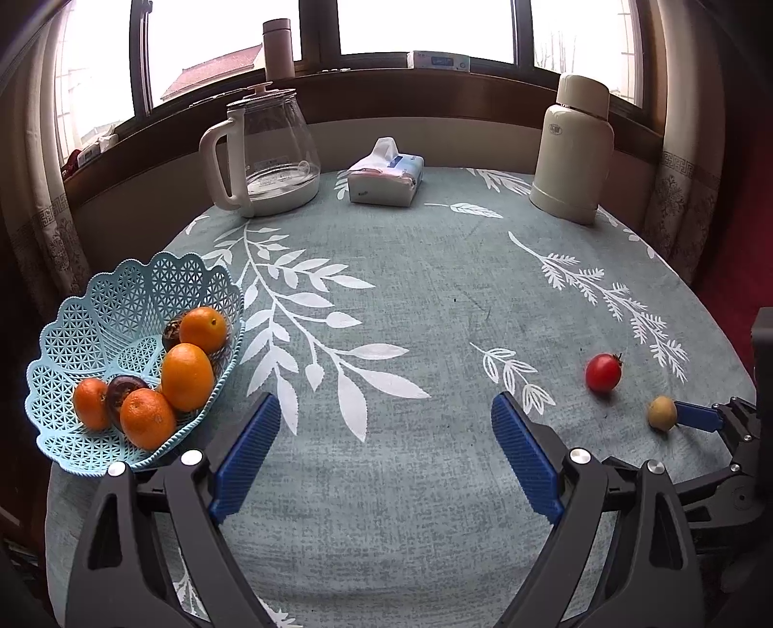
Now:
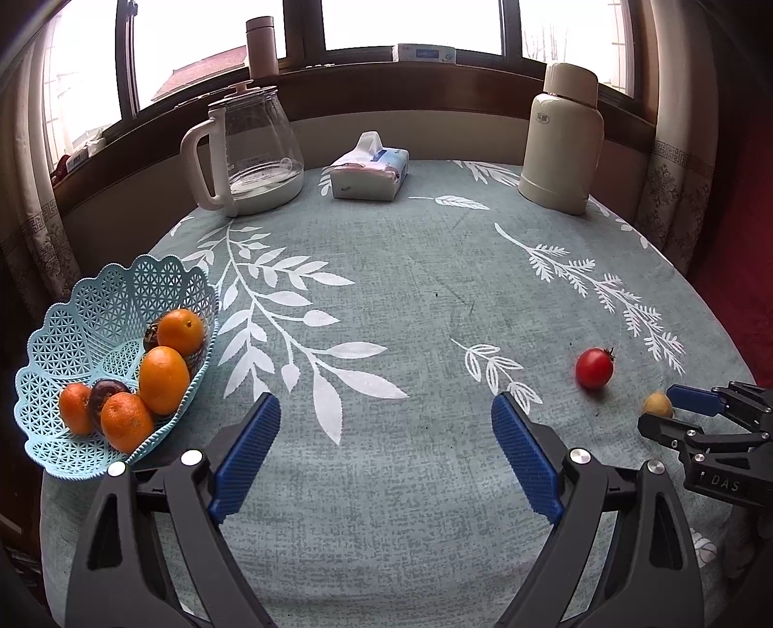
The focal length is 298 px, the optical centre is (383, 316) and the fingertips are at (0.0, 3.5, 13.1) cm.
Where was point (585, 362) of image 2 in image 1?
[595, 367]
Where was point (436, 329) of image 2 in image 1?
[455, 333]
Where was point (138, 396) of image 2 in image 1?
[160, 393]
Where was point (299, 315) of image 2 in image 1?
[322, 316]
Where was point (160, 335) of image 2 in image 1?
[183, 331]
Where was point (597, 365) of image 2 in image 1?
[606, 370]
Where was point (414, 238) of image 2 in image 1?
[431, 244]
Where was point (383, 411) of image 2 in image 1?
[406, 410]
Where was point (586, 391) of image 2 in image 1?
[595, 394]
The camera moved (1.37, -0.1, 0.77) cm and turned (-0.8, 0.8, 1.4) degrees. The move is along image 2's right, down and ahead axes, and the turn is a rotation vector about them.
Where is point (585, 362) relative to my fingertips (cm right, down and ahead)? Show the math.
In image 1: (595, 367)
Lens distortion: too large to triangulate
Estimated depth ~ 17.0 cm
Right of the camera ~ 14.0 cm
Down from the camera ~ 3.2 cm
Offset = (right, down, depth) - fingertips = (14.0, 3.2, 17.0) - (0.0, 3.5, 13.1) = (14.0, -0.3, 3.9) cm
Between the fingers? no
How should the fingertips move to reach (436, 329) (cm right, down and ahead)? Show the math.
In image 1: (455, 333)
Lens distortion: too large to triangulate
Estimated depth ~ 21.9 cm
Right of the camera = (x - centre x) * depth / focal length = (436 - 383) * 21.9 / 298 = 3.9 cm
Down from the camera = (y - centre y) * depth / focal length = (329 - 316) * 21.9 / 298 = 1.0 cm
Offset = (right, down, depth) - fingertips = (3.9, 1.0, 21.9) - (0.0, 3.5, 13.1) = (3.9, -2.5, 8.8) cm
Between the fingers? no
